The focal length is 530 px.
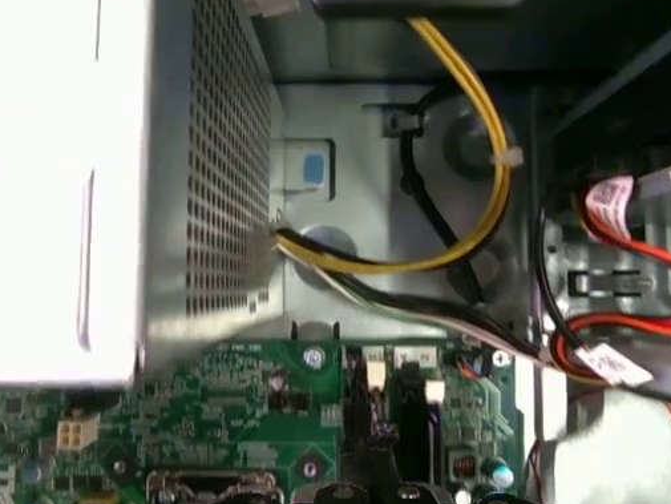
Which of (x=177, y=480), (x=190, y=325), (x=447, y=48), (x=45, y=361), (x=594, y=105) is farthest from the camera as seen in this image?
(x=177, y=480)

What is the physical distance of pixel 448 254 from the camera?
0.167 metres

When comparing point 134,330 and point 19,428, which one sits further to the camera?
point 19,428

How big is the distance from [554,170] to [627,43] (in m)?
0.052

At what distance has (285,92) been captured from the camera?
0.227m

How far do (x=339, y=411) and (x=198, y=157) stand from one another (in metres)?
0.139

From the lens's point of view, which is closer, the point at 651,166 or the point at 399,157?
the point at 651,166

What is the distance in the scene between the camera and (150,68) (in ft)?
0.234

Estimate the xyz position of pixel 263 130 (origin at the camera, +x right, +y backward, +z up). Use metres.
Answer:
(-0.023, -0.171, 0.039)

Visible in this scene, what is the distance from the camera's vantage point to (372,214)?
0.728ft

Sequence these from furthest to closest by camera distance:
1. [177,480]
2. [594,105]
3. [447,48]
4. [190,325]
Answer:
[177,480] → [594,105] → [447,48] → [190,325]

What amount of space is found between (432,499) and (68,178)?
87 mm

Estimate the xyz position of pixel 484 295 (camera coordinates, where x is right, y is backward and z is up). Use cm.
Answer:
(6.2, -21.8, -1.8)

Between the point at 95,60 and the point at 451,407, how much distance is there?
0.178 meters

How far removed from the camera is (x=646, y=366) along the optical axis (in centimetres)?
13.3

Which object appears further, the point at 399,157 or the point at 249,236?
the point at 399,157

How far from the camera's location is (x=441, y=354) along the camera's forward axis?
0.206 metres

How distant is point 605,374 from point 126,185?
131mm

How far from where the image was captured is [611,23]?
0.548ft

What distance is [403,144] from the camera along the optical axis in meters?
0.222

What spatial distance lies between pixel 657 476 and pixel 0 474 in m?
0.267

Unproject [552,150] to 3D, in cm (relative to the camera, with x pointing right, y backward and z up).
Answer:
(8.9, -21.5, 4.1)

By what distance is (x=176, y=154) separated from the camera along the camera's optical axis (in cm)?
8.2
